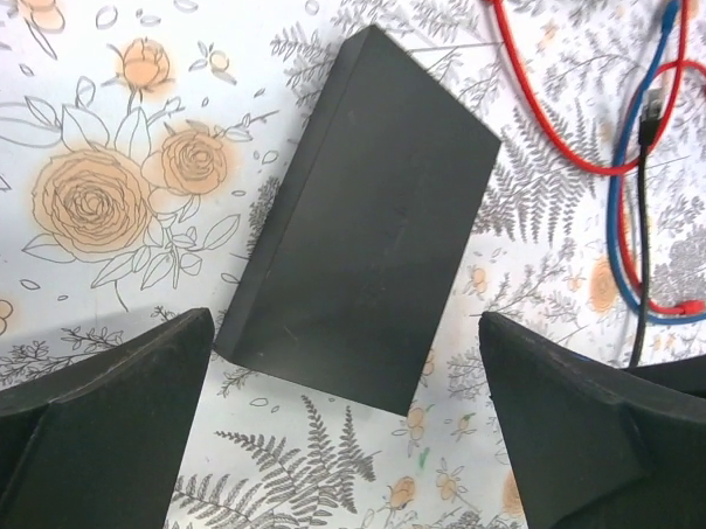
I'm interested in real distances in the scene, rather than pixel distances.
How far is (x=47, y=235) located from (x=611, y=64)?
1.305 feet

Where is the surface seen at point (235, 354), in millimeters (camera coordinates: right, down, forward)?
(-46, 35, 178)

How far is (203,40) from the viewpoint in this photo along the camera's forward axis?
0.610 feet

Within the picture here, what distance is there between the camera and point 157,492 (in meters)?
0.11

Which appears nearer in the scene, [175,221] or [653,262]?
[175,221]

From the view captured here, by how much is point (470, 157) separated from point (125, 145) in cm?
16.4

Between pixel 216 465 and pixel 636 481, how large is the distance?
0.577 feet

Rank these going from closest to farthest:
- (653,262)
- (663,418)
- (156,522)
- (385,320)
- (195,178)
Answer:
(663,418)
(156,522)
(195,178)
(385,320)
(653,262)

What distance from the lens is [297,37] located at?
0.21m

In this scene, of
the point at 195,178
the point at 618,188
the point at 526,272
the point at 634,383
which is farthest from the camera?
the point at 618,188

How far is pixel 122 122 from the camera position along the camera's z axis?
0.562 ft

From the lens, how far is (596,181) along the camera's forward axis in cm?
35.7

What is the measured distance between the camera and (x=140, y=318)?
0.588 feet

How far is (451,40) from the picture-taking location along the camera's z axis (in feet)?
0.86

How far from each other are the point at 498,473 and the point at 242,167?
0.864 feet

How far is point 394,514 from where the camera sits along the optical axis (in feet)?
0.86

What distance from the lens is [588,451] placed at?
0.271ft

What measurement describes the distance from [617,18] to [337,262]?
1.080ft

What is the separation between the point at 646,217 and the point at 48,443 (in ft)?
1.44

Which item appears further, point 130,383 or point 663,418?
point 130,383

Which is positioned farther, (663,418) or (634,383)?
(634,383)

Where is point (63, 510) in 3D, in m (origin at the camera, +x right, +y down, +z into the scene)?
(-0.048, 0.041, 0.074)

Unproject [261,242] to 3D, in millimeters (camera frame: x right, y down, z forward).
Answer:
(-40, -10, 198)
